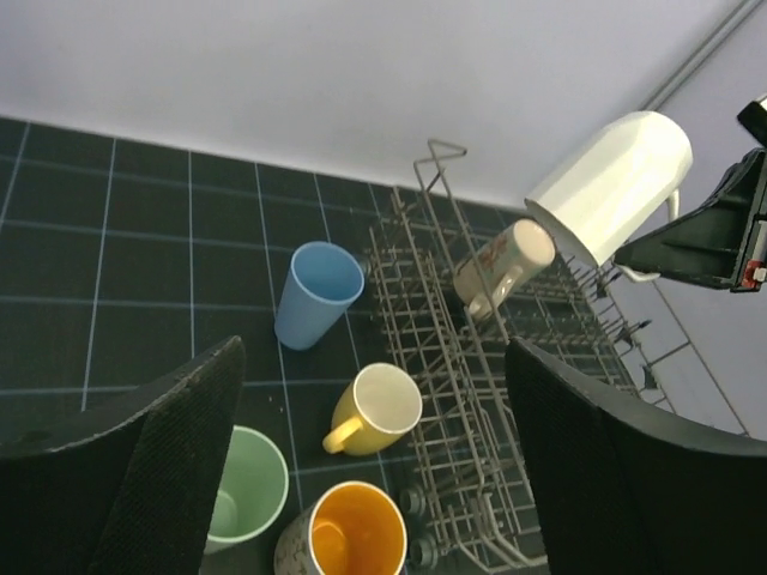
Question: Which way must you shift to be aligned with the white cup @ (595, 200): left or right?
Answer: Right, no doubt.

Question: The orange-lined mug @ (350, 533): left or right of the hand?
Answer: The orange-lined mug @ (350, 533)? left.

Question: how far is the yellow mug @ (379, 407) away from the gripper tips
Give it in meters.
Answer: The gap is 0.414 meters.

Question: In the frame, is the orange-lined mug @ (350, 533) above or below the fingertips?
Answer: In the frame, the orange-lined mug @ (350, 533) is below the fingertips.

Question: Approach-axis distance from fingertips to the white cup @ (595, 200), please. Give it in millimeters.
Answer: Something like 194 millimeters.

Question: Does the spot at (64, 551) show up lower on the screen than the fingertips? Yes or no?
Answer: Yes.

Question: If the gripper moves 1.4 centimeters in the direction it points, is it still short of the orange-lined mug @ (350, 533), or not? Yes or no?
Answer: Yes

